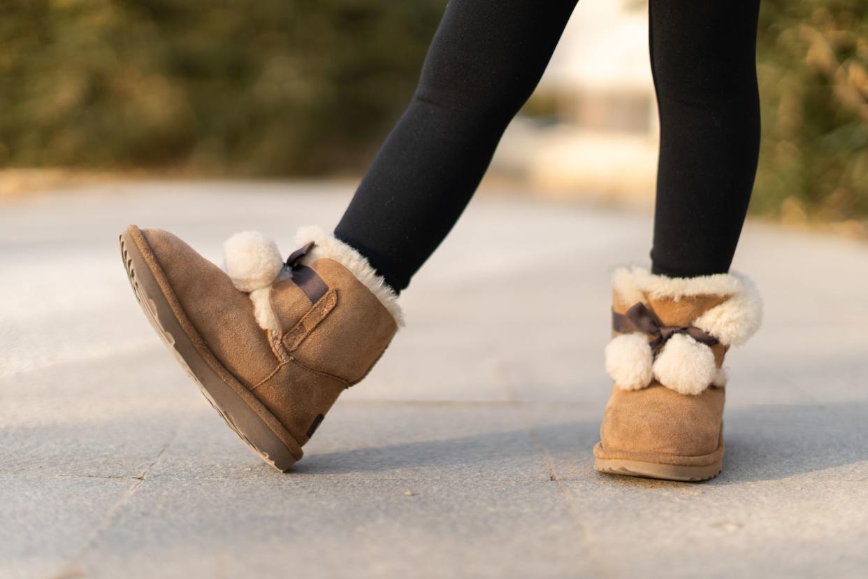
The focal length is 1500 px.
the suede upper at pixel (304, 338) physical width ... 10.2 cm
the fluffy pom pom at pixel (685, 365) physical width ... 4.3 cm
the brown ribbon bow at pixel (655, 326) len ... 7.8 cm
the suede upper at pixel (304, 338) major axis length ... 18.2 cm
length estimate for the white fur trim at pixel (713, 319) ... 11.1 cm
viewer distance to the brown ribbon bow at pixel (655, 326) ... 108.9 cm
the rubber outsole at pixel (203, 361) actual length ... 19.2 cm
